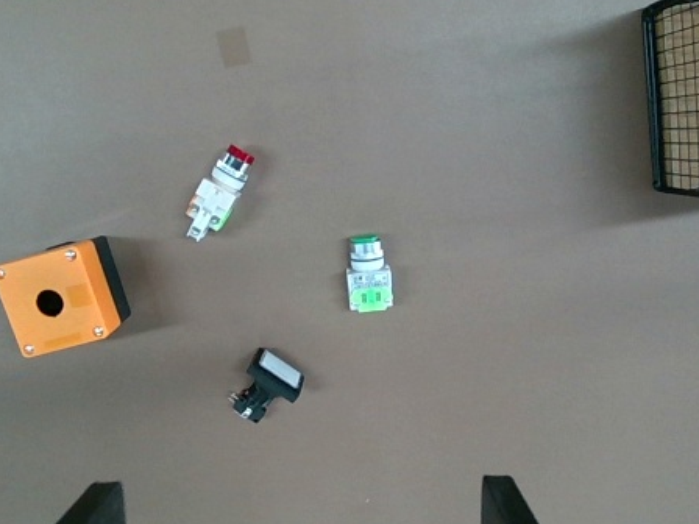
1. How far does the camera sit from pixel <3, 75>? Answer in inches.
19.5 inches
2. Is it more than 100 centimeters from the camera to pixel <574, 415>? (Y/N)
N
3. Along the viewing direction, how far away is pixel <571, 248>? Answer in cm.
54.6 centimeters
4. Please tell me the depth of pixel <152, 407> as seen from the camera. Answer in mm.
557 millimeters
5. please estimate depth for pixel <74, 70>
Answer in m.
0.497 meters
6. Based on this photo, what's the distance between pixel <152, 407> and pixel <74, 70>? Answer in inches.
11.9 inches
